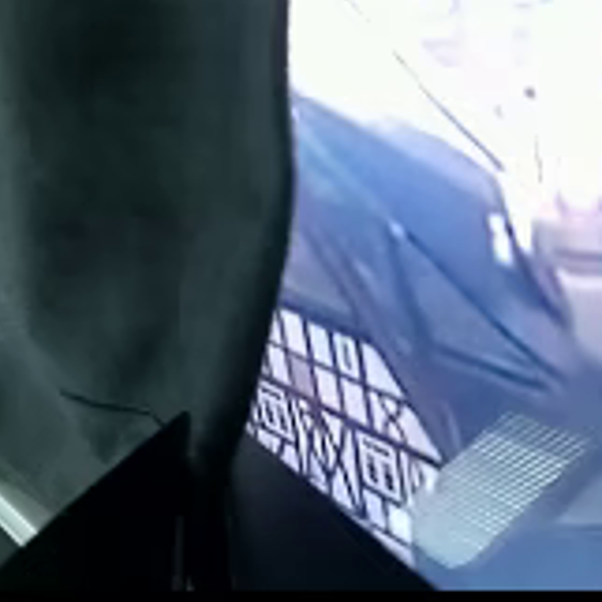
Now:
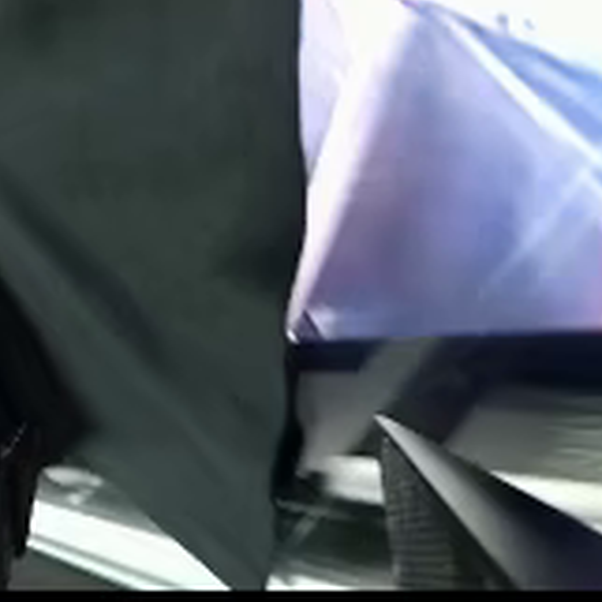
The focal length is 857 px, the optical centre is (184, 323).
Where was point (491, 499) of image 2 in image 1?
on the gripper
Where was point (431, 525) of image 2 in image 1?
on the gripper
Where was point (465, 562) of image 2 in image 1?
on the gripper
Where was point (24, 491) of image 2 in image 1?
on the gripper
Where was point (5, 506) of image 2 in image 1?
on the gripper
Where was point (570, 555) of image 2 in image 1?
on the gripper
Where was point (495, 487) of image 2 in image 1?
on the gripper
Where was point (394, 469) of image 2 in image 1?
on the gripper
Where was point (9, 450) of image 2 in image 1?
on the gripper
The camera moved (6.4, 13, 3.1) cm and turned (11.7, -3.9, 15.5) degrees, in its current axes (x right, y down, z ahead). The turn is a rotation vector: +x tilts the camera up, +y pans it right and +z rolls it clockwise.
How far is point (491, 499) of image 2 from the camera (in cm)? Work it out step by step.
In image 1: it moves with the camera, so can't triangulate
Estimated depth ≈ 12.6 cm
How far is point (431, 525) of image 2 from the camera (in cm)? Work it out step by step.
In image 1: it moves with the camera, so can't triangulate
Estimated depth ≈ 13.5 cm
